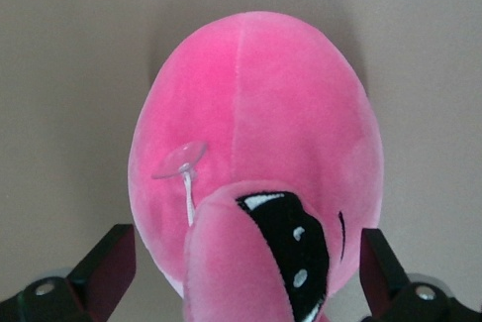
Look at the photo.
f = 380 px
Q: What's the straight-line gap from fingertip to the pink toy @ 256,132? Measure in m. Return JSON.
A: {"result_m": 0.052}
